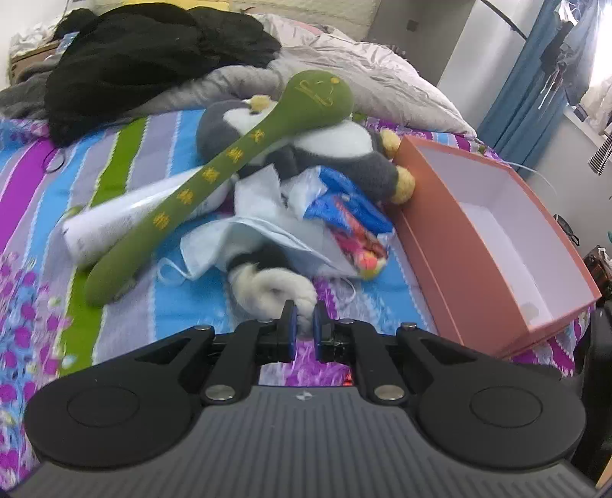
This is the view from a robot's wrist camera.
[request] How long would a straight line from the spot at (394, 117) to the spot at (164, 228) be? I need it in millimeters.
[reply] 611 mm
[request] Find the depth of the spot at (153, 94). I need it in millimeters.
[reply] 430 mm
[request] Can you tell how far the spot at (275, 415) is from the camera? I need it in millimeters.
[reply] 53 mm
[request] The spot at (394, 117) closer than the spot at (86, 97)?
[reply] no
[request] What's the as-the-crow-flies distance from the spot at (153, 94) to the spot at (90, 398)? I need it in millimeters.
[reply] 547 mm
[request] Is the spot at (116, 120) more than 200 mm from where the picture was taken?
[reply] yes
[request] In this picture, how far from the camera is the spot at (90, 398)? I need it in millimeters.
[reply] 46 mm
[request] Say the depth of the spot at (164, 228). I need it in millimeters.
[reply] 271 mm
